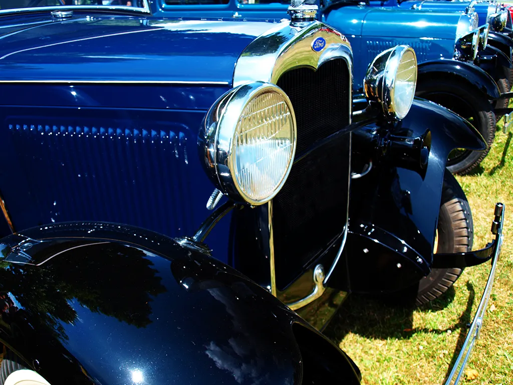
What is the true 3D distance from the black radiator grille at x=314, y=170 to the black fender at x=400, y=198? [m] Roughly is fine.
approx 0.31 m
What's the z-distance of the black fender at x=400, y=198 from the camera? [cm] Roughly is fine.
About 193 cm.
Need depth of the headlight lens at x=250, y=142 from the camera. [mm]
Estimated at 1386 mm.
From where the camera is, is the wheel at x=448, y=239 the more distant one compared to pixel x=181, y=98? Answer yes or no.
yes
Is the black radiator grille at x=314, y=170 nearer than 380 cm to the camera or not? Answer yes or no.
yes
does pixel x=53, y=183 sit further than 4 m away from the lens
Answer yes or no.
no
